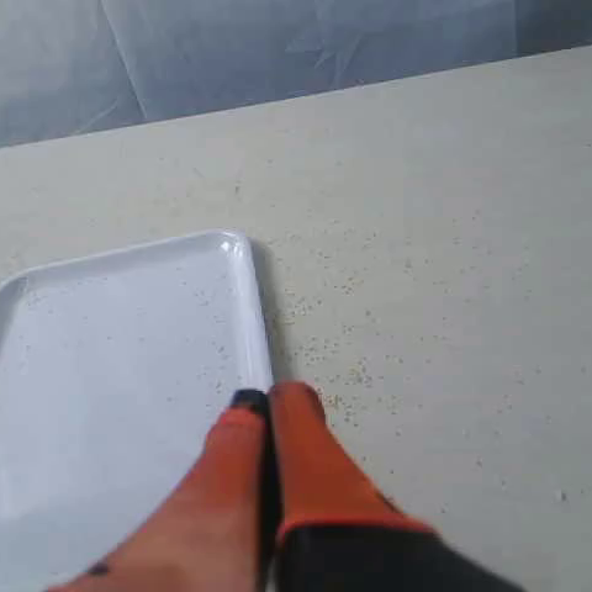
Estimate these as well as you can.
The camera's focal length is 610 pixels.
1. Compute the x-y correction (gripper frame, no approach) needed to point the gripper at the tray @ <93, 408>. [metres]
left by 0.098 metres, down by 0.126 metres
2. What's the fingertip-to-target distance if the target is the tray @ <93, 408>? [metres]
0.259 metres
